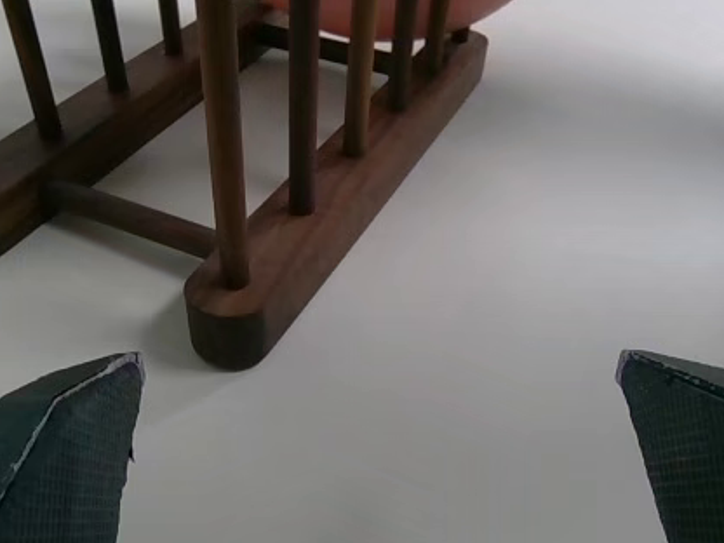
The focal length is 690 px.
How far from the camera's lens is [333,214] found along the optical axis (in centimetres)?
21.7

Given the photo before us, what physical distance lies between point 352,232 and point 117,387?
14.7 cm

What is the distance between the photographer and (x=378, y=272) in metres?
0.23

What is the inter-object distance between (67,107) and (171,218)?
8.5cm

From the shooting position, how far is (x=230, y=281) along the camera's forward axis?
18.3cm

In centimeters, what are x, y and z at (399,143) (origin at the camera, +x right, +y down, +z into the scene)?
(1.3, -4.7, 25.7)

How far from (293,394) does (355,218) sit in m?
0.07

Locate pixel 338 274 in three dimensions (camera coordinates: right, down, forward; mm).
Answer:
(-8, 1, 225)

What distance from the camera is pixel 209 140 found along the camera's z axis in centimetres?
16.1

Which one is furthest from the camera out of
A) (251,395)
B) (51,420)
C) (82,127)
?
(82,127)

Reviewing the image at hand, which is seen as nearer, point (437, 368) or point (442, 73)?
point (437, 368)

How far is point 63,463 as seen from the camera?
0.232 feet

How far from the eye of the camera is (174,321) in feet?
0.66

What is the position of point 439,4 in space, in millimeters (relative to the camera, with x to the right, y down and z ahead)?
(29, -100, 265)

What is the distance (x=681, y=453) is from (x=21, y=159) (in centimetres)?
22.1

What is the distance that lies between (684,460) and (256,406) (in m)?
0.12

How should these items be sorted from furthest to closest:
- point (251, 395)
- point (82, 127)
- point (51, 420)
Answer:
point (82, 127) > point (251, 395) > point (51, 420)

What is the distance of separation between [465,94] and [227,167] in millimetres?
181

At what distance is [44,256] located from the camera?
8.65 inches

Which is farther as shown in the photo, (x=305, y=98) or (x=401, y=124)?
(x=401, y=124)

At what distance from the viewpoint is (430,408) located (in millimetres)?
183

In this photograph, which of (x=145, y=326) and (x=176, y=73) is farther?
(x=176, y=73)

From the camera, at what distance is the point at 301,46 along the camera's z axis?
179mm
